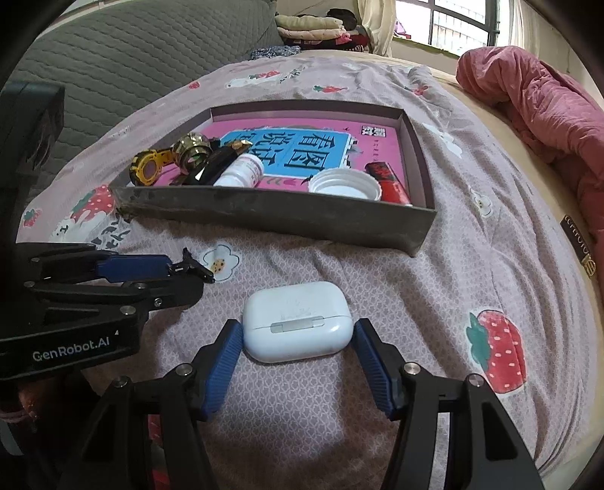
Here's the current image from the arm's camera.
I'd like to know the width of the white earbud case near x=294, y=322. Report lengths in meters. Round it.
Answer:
I'd put it at 0.06 meters.
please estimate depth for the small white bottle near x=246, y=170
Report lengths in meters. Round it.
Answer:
Roughly 0.16 meters from the viewpoint.
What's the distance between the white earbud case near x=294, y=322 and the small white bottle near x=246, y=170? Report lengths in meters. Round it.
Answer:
Straight line: 0.12 meters.
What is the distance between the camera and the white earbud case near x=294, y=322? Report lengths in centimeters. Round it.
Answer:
Its depth is about 11 centimeters.
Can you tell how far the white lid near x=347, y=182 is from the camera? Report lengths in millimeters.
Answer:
It's about 161 millimeters away.
